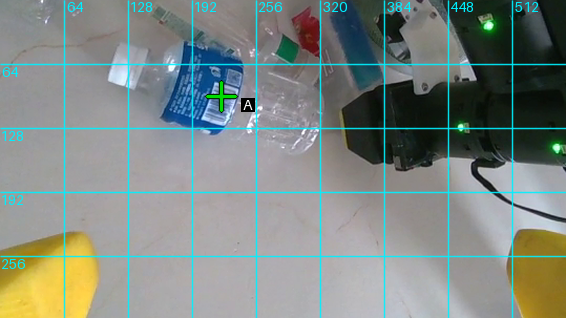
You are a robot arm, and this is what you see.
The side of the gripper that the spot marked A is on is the left.
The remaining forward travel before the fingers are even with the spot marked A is eight inches.
